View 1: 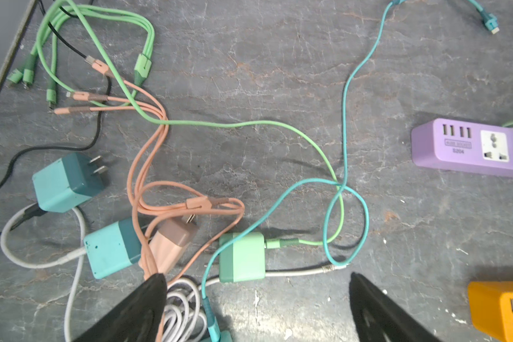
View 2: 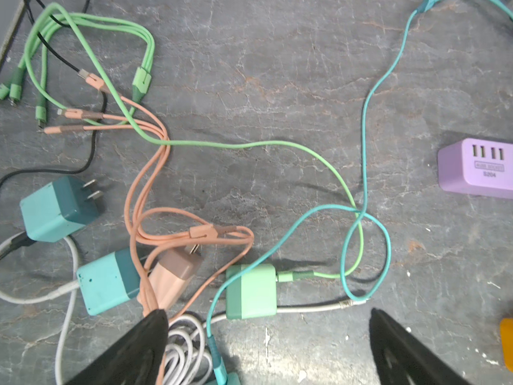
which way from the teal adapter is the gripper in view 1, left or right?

right

